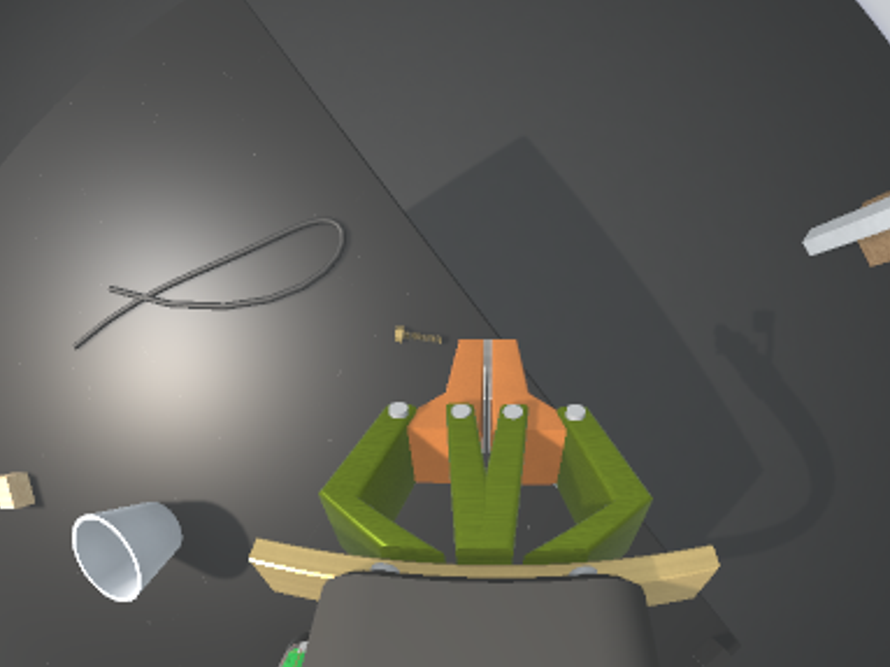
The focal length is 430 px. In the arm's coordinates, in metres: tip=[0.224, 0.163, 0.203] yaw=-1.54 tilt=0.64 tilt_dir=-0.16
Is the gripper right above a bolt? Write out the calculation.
Bolt: at (410, 335)
Spot straight below the gripper: (453, 364)
Offset right in the image ≈ -0.030 m
Offset up in the image ≈ 0.019 m
Image right, in the arm's axes = (cos(yaw), sin(yaw)) = (cos(-1.54), sin(-1.54)) = (0.031, -1.000)
Image up, in the arm's axes = (-sin(yaw), cos(yaw)) = (1.000, 0.031)
Move = offset right · image right + offset up · image up = -0.030 · (0.031, -1.000) + 0.019 · (1.000, 0.031) = (0.018, 0.031) m
Target = tip + move = (0.224, 0.163) + (0.018, 0.031) = (0.242, 0.194) m
Distance to move = √(0.018² + 0.031²) = 0.036 m
Lined up (within 0.02 m)? 0.036 ≥ 0.02, so no
